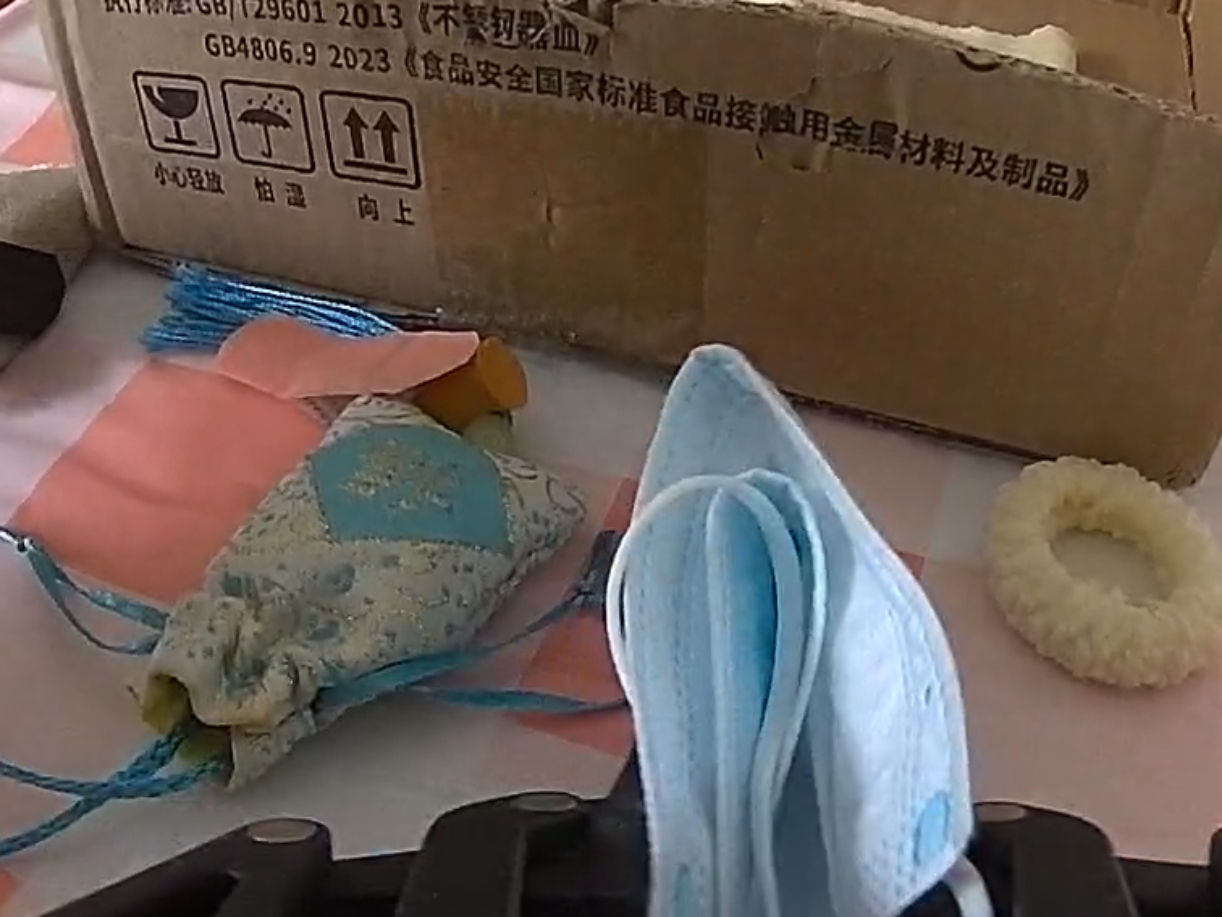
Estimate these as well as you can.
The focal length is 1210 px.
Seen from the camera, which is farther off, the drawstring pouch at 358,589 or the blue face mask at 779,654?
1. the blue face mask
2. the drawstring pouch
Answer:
2.
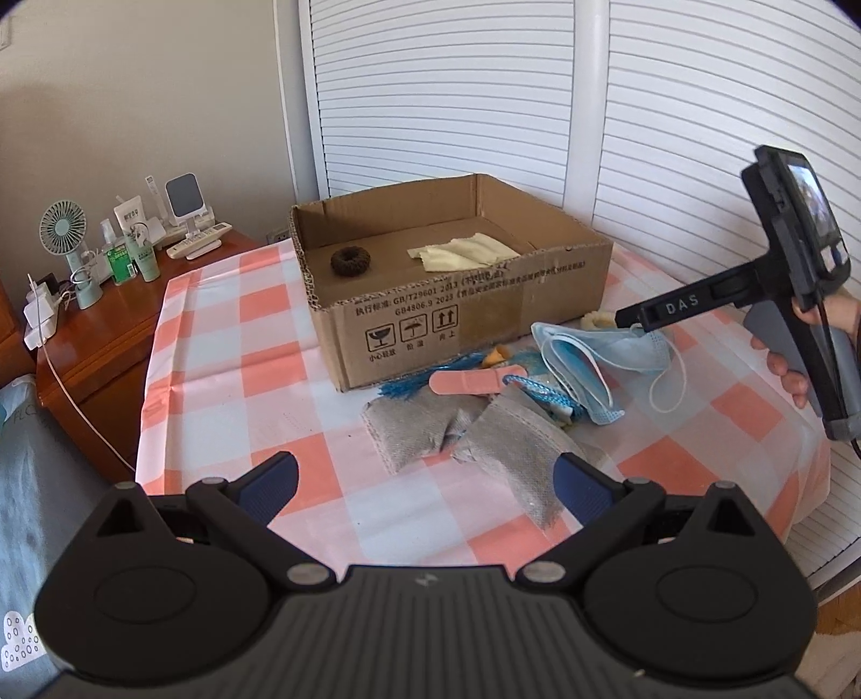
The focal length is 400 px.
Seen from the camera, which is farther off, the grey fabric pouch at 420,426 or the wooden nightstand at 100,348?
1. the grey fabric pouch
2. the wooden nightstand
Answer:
2.
